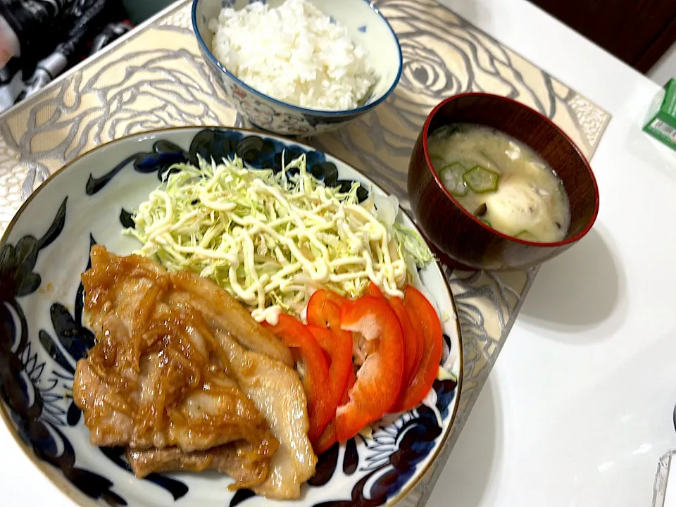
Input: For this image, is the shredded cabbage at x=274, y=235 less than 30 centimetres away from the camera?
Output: No
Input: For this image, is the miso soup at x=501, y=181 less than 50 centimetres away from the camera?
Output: Yes
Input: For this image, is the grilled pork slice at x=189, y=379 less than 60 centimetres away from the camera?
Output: Yes
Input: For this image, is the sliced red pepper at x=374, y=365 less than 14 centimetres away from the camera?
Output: No
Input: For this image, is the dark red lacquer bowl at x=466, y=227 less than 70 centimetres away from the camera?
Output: Yes
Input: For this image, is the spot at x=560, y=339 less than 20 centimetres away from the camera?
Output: No
